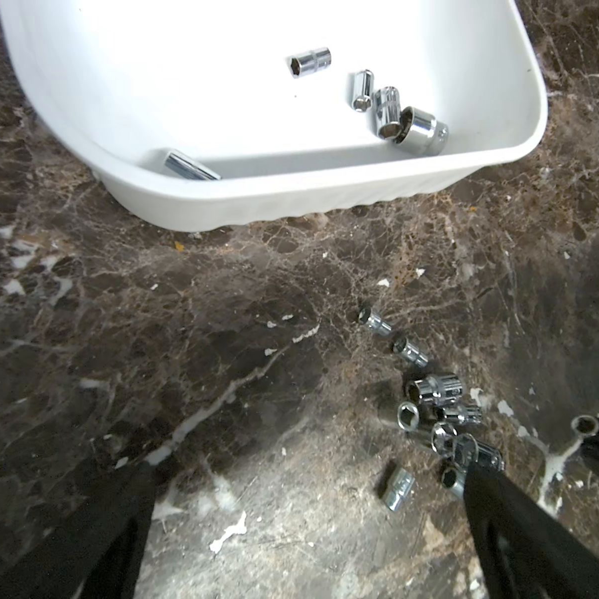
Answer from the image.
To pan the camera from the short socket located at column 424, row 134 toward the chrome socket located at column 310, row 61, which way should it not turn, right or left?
right
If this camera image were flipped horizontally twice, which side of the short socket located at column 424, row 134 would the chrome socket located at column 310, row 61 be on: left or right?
left
